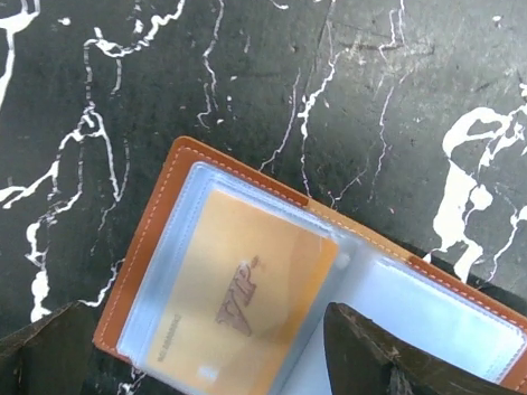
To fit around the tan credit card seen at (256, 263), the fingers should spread 5.4cm.
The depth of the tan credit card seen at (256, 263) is 19.2cm.
